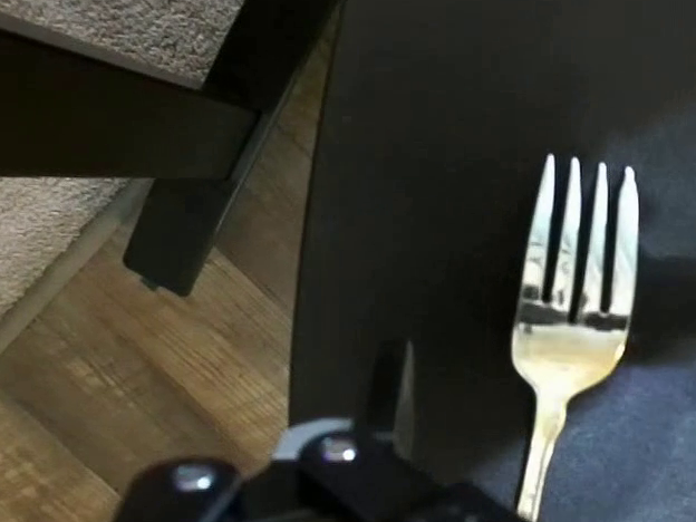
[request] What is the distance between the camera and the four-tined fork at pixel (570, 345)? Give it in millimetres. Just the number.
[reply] 184
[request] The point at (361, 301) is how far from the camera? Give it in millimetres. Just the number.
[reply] 205
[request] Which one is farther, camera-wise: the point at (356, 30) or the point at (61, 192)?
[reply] point at (61, 192)
